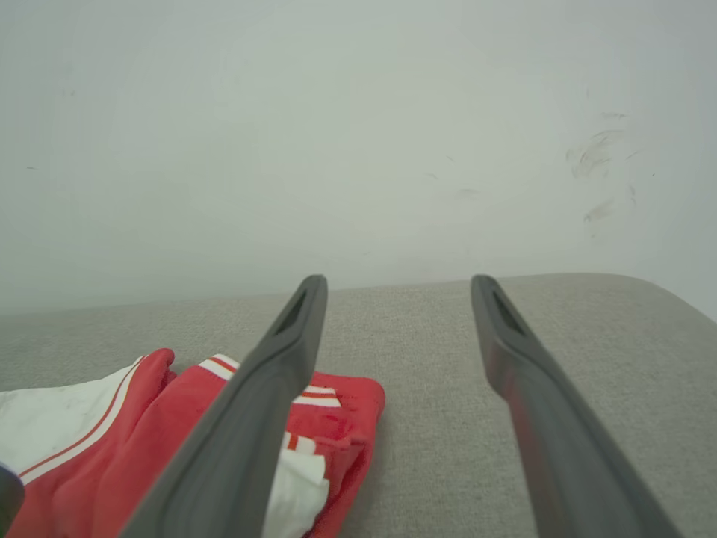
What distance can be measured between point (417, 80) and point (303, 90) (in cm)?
15.6

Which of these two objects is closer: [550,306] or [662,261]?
[550,306]

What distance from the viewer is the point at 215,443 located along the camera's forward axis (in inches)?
2.54

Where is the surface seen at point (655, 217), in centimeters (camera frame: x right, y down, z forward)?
(48.2, -8.5, 53.8)

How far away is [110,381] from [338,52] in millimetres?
448

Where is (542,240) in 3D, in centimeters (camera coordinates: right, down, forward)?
(30.1, -4.6, 56.8)

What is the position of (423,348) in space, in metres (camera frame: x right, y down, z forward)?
(0.057, 0.070, 0.316)

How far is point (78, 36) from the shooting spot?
0.49 metres

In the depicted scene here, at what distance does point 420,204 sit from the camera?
1.825ft

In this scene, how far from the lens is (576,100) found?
0.48 metres

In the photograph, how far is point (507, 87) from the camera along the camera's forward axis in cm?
47.9

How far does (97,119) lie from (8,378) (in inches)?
14.43

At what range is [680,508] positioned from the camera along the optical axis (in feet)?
0.57

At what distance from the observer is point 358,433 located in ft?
0.65

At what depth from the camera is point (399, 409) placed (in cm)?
25.8

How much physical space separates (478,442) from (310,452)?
121mm

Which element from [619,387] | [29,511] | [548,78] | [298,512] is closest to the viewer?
[298,512]

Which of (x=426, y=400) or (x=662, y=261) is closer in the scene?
(x=426, y=400)

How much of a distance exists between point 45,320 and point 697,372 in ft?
2.22

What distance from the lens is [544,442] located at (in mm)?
61

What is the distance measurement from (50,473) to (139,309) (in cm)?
26.0

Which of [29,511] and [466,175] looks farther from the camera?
[466,175]

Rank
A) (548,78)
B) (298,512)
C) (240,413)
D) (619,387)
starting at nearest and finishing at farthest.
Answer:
(240,413)
(298,512)
(619,387)
(548,78)
